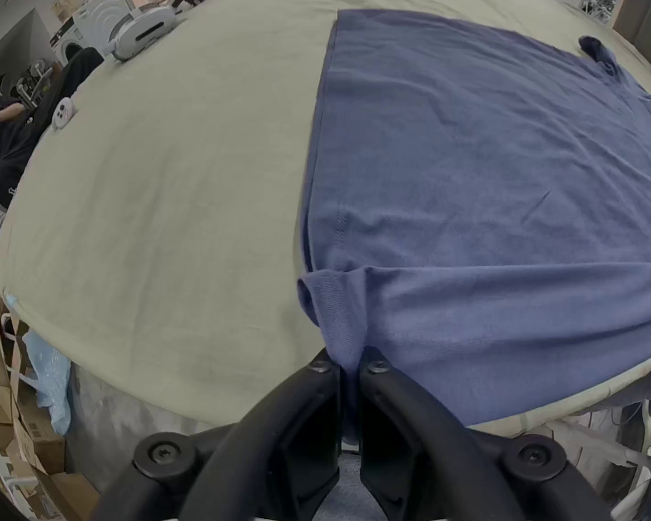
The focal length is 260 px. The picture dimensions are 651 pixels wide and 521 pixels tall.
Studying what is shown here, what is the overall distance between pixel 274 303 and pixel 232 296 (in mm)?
25

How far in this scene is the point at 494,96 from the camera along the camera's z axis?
16.3 centimetres

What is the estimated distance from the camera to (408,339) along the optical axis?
0.371 feet

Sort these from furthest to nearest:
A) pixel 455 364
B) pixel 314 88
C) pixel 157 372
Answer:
pixel 314 88
pixel 157 372
pixel 455 364

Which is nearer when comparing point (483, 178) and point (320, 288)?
point (320, 288)

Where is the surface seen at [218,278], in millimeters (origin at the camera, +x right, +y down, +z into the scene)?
(-62, 11, 142)

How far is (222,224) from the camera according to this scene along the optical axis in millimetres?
153

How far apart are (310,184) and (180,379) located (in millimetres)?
141

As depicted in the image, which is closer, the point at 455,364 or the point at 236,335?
the point at 455,364

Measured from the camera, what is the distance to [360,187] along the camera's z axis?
14.7 centimetres

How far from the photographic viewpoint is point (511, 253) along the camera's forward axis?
0.12 m

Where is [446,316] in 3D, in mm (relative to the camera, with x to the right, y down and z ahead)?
(58, 28, 115)

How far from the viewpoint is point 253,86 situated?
0.656ft

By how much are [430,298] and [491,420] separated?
0.08 metres

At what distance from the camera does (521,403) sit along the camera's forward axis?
0.320 ft

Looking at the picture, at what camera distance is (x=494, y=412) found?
0.325ft

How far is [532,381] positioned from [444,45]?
1.048 ft

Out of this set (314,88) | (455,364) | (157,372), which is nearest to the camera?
(455,364)

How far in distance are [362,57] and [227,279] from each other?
0.23 meters

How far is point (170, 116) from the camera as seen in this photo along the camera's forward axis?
0.21 metres

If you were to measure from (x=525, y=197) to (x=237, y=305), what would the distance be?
7.46 inches

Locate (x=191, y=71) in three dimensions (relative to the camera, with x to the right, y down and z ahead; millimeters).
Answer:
(-178, -231, 240)
